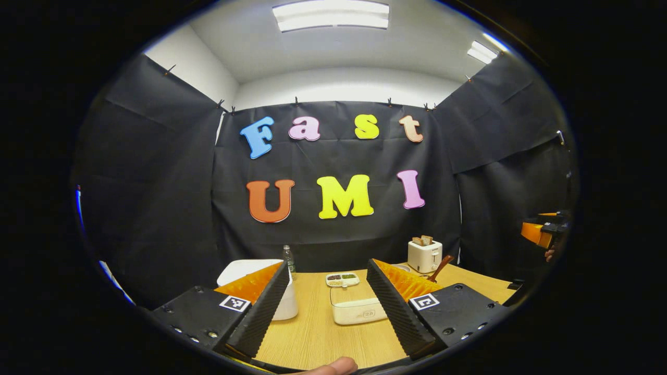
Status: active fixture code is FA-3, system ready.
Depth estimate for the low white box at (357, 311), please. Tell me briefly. About 40.1 cm from the camera.
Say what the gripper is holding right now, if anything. Nothing; it is open and empty.
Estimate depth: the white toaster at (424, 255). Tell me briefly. Looks like 63.6 cm.
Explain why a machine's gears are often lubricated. Lubrication reduces friction and wear between the gear teeth and helps carry away heat.
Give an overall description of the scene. A fisheye view shows an open gripper over a light wooden table with several white items on it, including a toaster with bread in it. Black cloth hangs around the table, and colorful letters on it spell "Fast UMI". A fingertip shows at the bottom edge, and there are lights on the ceiling.
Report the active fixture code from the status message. FA-3
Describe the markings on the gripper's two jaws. Each jaw has a square black-and-white marker on it.
